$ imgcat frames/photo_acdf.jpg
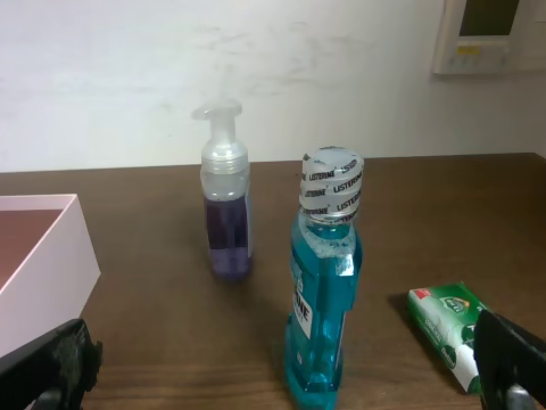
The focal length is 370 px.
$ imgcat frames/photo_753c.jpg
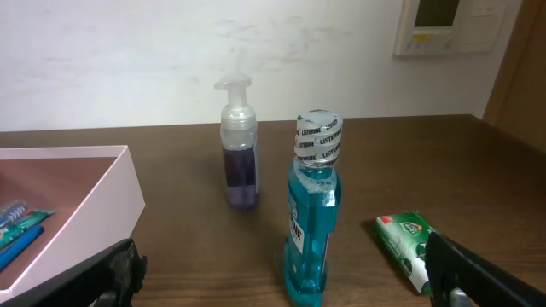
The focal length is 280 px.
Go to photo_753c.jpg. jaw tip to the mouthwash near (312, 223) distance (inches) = 4
